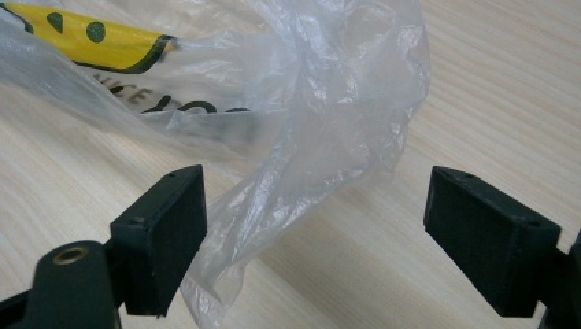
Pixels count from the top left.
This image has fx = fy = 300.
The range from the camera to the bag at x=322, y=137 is twenty centimetres.
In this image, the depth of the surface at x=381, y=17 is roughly twenty-four centimetres.
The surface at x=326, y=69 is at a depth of twenty-two centimetres.
